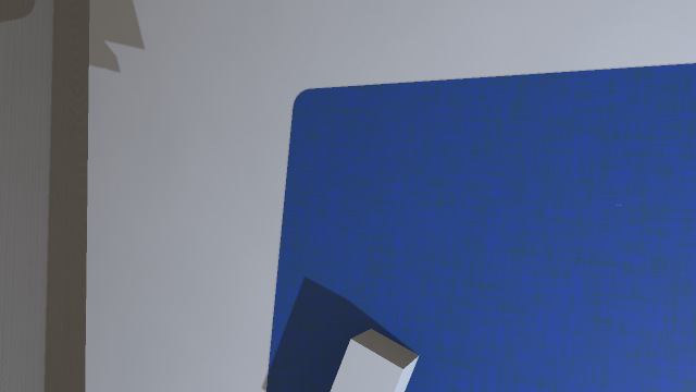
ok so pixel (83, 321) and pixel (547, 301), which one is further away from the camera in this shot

pixel (83, 321)

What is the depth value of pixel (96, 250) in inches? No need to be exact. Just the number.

13

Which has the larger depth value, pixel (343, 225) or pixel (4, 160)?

pixel (4, 160)

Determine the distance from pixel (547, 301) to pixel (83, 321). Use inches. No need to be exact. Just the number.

25

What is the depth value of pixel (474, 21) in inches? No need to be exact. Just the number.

9

